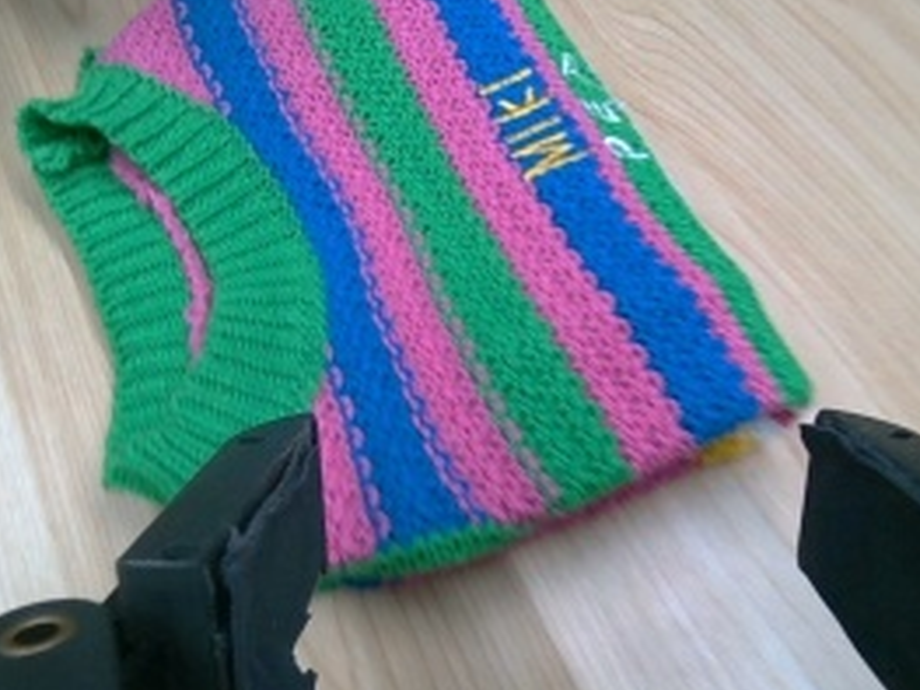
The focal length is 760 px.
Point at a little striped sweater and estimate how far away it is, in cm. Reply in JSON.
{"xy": [400, 253], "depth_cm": 16.1}
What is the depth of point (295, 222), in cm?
16.6
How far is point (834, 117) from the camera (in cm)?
22.7
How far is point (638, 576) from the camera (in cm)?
15.3
